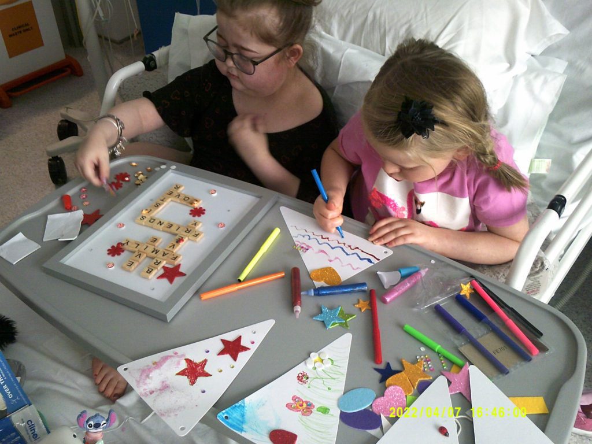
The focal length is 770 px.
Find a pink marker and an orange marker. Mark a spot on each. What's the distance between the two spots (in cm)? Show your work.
Pink marker: at (506, 318), depth ≈ 105.4 cm
Orange marker: at (241, 285), depth ≈ 110.3 cm
Gap in the image plane ≈ 36.7 cm
Depth gap = 110.3 − 105.4 = 4.9 cm
Distance = √(gap in the image plane² + depth gap²) = √(36.7² + 4.9²) = 37.0 cm
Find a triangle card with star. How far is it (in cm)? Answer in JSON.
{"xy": [193, 374], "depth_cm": 100.3}
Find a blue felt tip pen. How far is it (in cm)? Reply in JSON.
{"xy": [492, 326], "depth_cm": 105.1}
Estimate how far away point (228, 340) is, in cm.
103.7
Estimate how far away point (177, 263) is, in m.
1.139
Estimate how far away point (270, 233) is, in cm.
120.1
